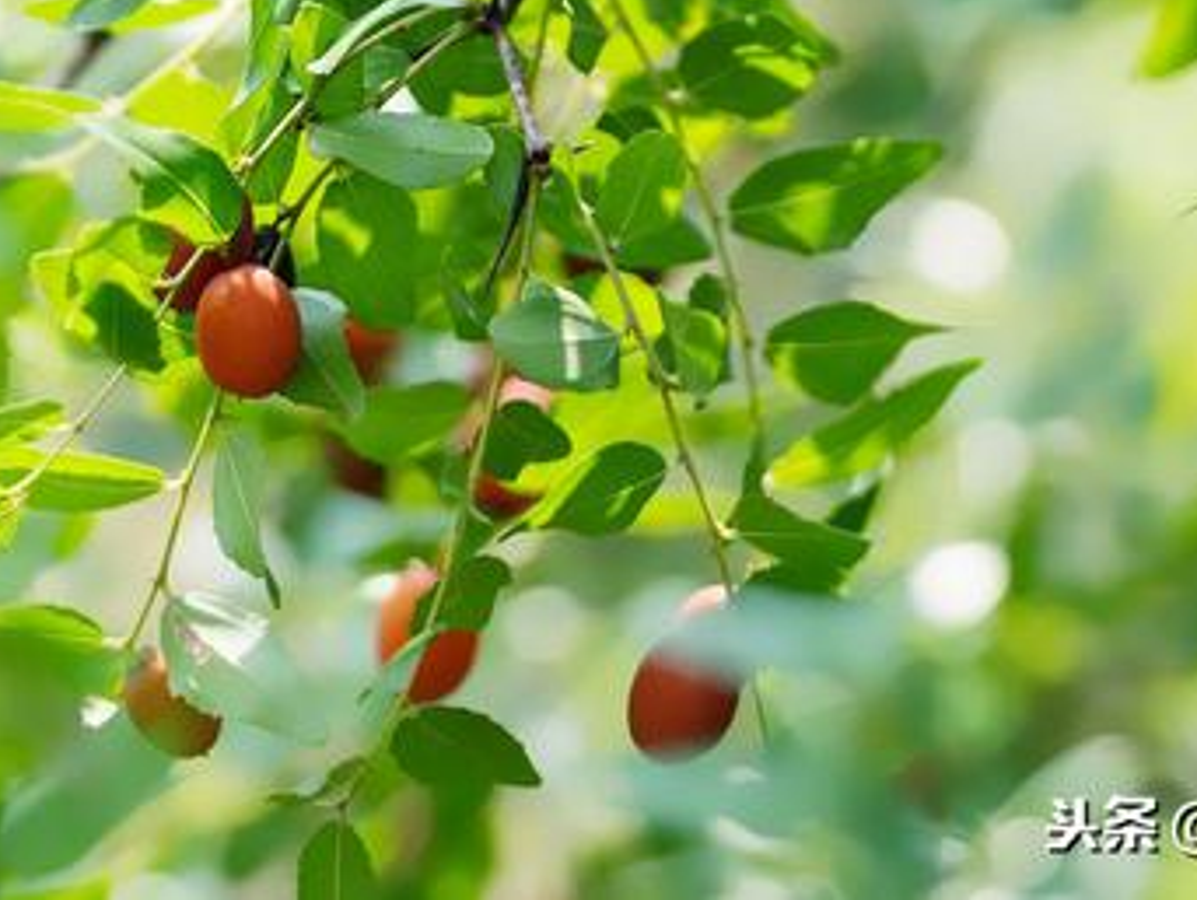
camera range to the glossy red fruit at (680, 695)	0.566 meters
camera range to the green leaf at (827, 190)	0.606 meters
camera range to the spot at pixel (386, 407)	0.612 meters
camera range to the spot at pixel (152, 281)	0.552 meters
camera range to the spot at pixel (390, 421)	0.612 meters
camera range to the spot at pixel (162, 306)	0.552 meters
